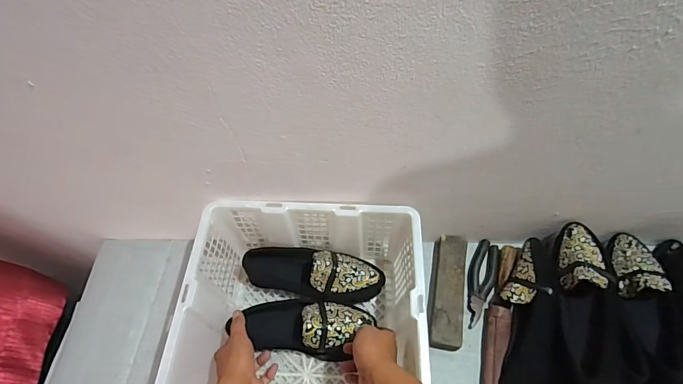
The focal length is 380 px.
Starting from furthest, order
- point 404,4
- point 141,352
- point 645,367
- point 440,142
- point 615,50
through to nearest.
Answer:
point 141,352
point 645,367
point 440,142
point 615,50
point 404,4

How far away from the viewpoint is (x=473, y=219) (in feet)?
2.194

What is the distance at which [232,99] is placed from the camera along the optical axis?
0.440 m

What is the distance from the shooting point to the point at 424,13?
34.1 cm

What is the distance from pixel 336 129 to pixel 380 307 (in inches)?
14.13

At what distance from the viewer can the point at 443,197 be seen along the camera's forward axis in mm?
612

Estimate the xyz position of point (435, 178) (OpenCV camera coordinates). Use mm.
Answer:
(140, -20, 570)

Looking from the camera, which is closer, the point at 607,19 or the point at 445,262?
the point at 607,19

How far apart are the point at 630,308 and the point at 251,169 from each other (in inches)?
24.60

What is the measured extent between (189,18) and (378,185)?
1.088ft

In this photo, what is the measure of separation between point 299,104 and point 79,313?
591 millimetres

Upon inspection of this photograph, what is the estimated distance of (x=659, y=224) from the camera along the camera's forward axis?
26.32 inches

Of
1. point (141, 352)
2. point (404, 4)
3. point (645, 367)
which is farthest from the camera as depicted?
point (141, 352)

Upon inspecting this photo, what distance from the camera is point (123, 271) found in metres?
0.739

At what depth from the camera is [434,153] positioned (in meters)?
0.515

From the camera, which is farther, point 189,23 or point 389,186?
point 389,186

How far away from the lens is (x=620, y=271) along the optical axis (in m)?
0.644

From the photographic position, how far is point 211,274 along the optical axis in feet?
2.030

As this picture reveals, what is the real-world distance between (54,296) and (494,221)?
0.891 meters

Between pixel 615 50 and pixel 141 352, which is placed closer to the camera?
pixel 615 50

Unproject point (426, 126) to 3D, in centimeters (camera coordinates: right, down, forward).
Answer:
(10.4, -8.0, 46.9)

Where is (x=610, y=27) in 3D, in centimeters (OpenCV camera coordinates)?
(24.5, -15.0, 34.9)

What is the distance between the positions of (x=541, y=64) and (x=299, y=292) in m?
0.520
